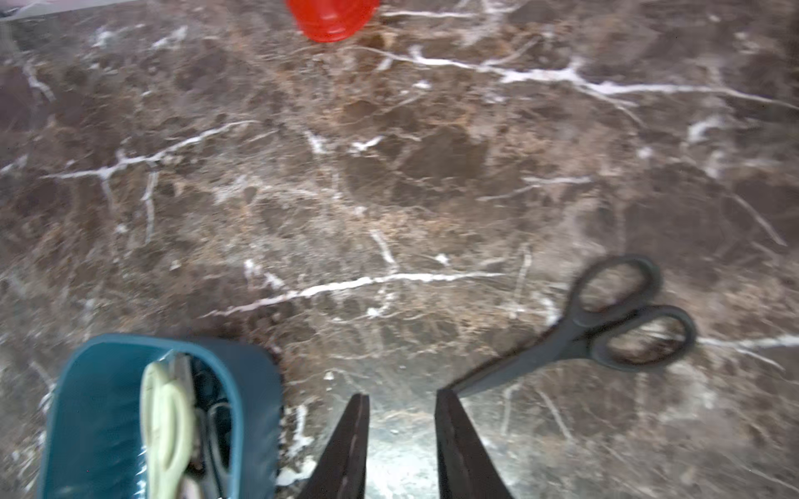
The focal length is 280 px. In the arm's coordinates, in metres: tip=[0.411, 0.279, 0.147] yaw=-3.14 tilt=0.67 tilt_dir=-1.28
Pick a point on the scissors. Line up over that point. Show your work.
Scissors: at (584, 331)
Going straight down, the gripper lands at: (433, 349)
Error right in the image ~ 0.107 m
Error up in the image ~ 0.016 m
Image right, in the arm's axes = (cos(yaw), sin(yaw)) = (cos(-3.14), sin(-3.14)) = (-1.000, -0.002)
Image up, in the arm's axes = (-sin(yaw), cos(yaw)) = (0.002, -1.000)
Move = error right * image right + error up * image up = 0.107 * (-1.000, -0.002) + 0.016 * (0.002, -1.000) = (-0.107, -0.016) m
New position = tip + move = (0.411, 0.279) + (-0.107, -0.016) = (0.304, 0.263) m
Length of the move = sqrt((-0.107)**2 + (-0.016)**2) = 0.108 m
Lined up before the move (within 0.02 m)? 0.108 >= 0.02, so no
